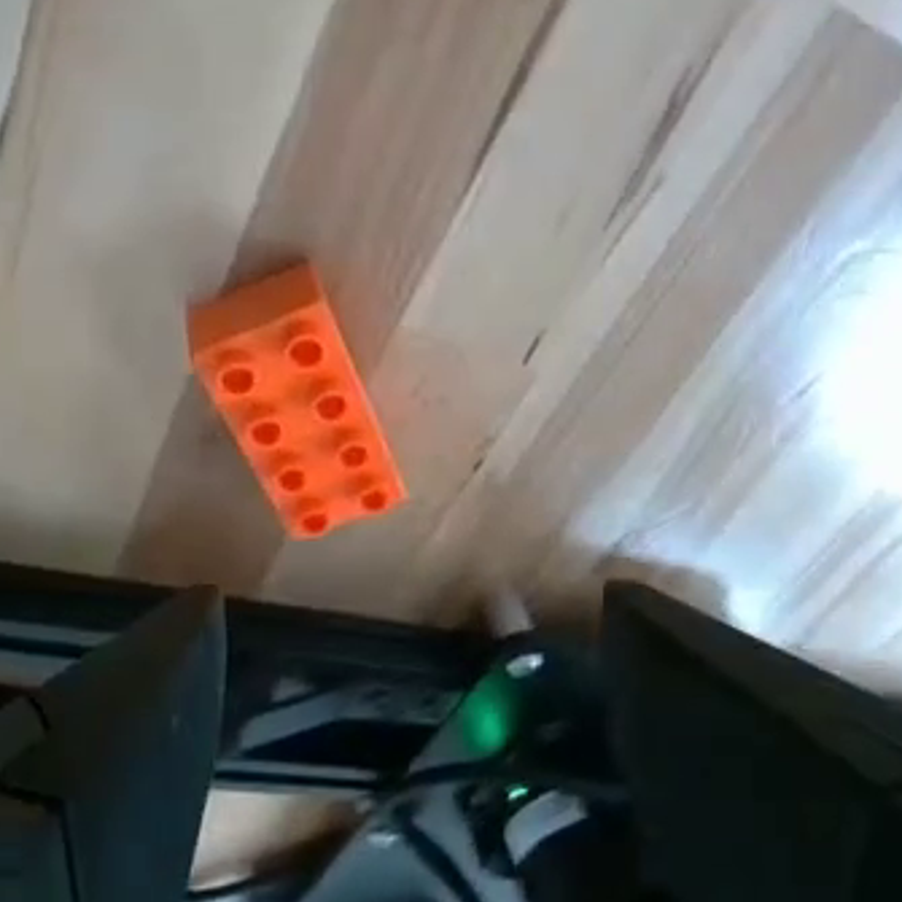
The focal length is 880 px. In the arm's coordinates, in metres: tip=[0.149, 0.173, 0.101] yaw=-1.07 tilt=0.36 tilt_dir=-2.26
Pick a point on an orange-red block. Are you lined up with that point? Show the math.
Orange-red block: at (273, 359)
Going straight down, the gripper lands at: (318, 223)
Offset right in the image ~ -0.013 m
Offset up in the image ~ -0.022 m
Image right, in the arm's axes = (cos(yaw), sin(yaw)) = (cos(-1.07), sin(-1.07)) = (0.480, -0.877)
Image up, in the arm's axes = (-sin(yaw), cos(yaw)) = (0.877, 0.480)
Move = offset right * image right + offset up * image up = -0.013 * (0.480, -0.877) + (-0.022) * (0.877, 0.480) = (-0.026, 0.001) m
New position = tip + move = (0.149, 0.173) + (-0.026, 0.001) = (0.123, 0.174) m
Length of the move = sqrt((-0.026)**2 + 0.001**2) = 0.026 m
Lined up (within 0.02 m)? 0.026 >= 0.02, so no
